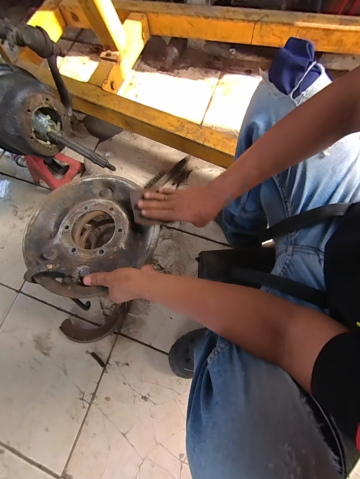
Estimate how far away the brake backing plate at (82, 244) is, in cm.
38.2
